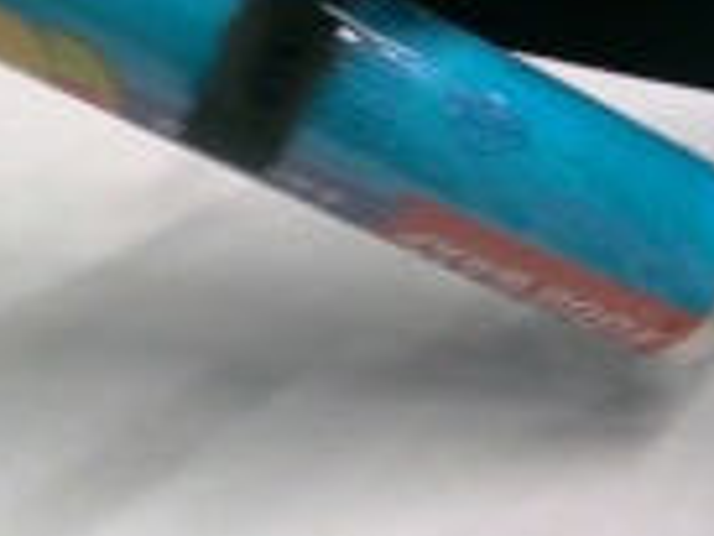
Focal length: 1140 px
The distance between the lens and the spot at (357, 241) is 44.7 cm.
The scene depth at the spot at (539, 143) is 28.9 cm.
Looking at the spot at (690, 533) and the spot at (179, 106), the camera sits closer to the spot at (179, 106).
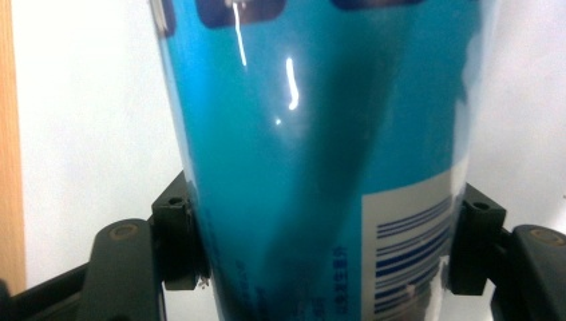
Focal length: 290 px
The distance between the lens and the spot at (15, 154) is 12.2 cm.
The scene depth at the spot at (95, 88) is 11.2 cm.
Looking at the spot at (150, 59) and the spot at (202, 290), the camera sits closer to the spot at (150, 59).
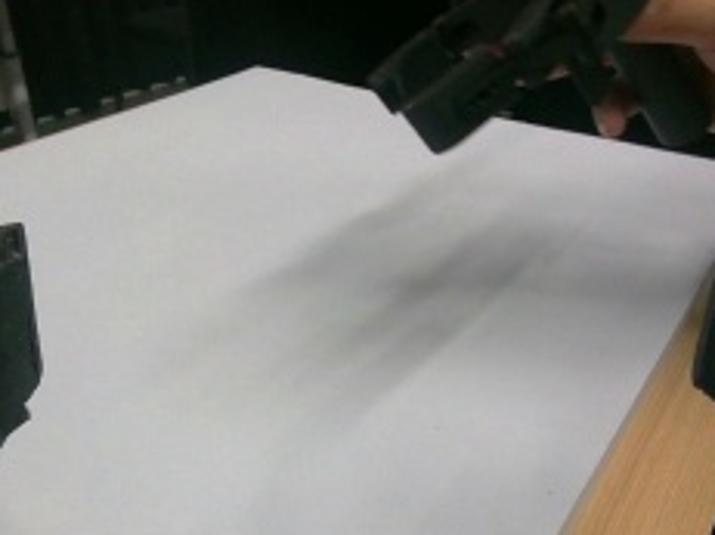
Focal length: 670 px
The distance between the lens and the spot at (88, 354) is 32.2 cm.
The scene depth at the spot at (335, 527) is 24.6 cm.
Looking at the spot at (165, 103) and the spot at (645, 496), the camera sits closer to the spot at (645, 496).
